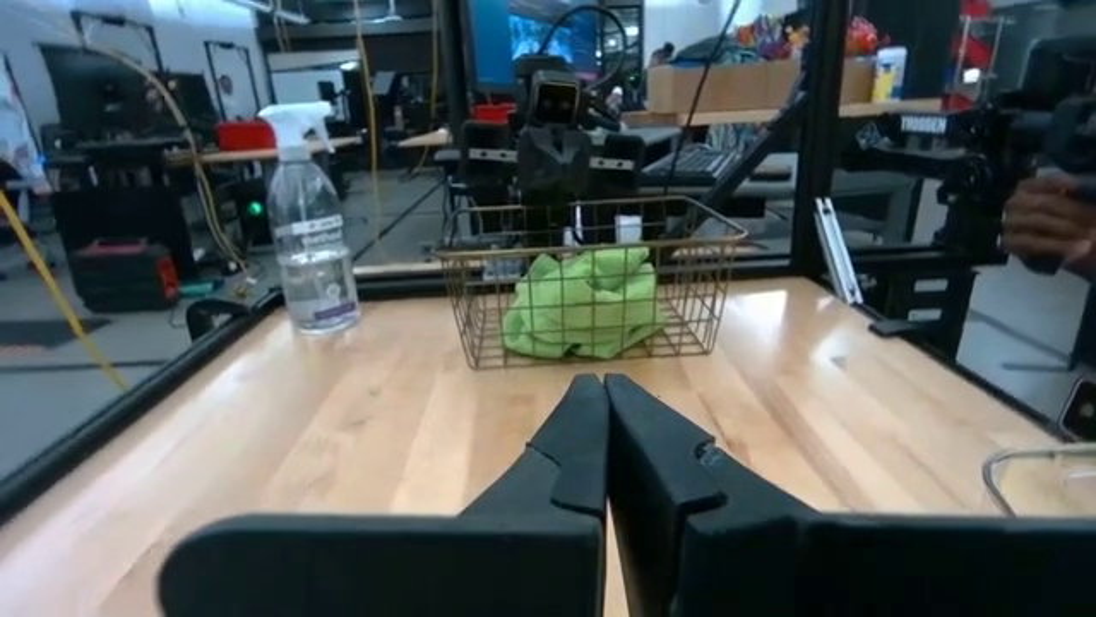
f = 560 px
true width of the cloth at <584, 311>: 3.9 inches
